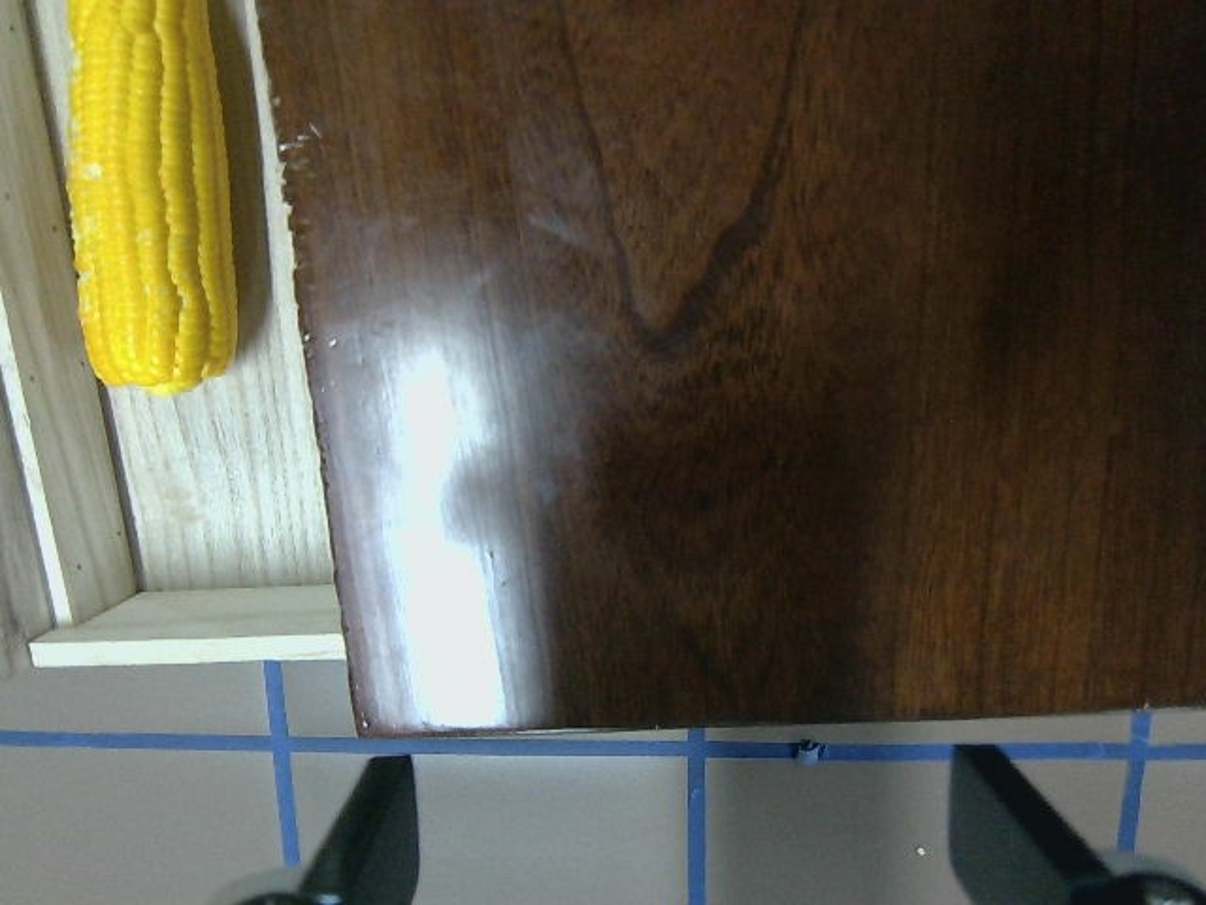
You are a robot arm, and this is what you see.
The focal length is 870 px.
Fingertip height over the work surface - 30.7 centimetres.
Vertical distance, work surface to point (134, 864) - 0.0 centimetres.
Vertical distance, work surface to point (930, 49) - 21.4 centimetres.
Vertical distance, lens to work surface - 45.4 centimetres.
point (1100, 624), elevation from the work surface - 21.1 centimetres.
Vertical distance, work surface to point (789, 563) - 21.2 centimetres.
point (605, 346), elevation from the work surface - 21.4 centimetres.
